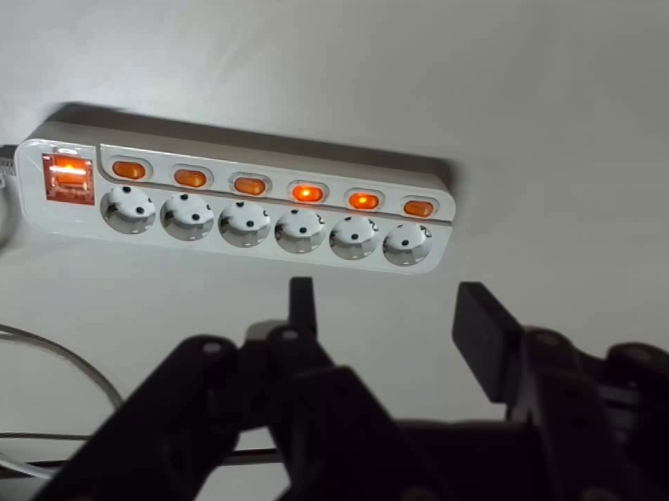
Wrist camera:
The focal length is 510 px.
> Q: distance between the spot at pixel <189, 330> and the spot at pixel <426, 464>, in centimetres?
About 42.6 cm
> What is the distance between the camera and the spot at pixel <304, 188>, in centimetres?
About 36.9 cm
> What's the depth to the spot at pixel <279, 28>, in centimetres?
About 34.2 cm
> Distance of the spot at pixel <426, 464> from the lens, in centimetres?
About 7.6 cm
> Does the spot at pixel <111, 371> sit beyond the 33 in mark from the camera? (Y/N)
N
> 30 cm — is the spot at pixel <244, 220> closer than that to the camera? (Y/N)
N
